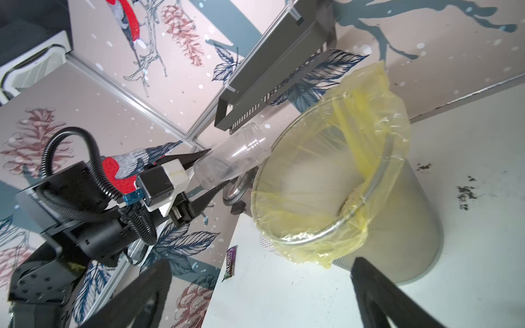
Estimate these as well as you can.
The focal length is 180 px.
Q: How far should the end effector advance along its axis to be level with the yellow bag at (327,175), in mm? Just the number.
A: 339
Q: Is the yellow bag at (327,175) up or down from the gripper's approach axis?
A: down
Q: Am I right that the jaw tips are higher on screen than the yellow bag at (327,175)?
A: no
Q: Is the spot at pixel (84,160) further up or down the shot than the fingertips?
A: up
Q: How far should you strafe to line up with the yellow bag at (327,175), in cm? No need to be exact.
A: right 16
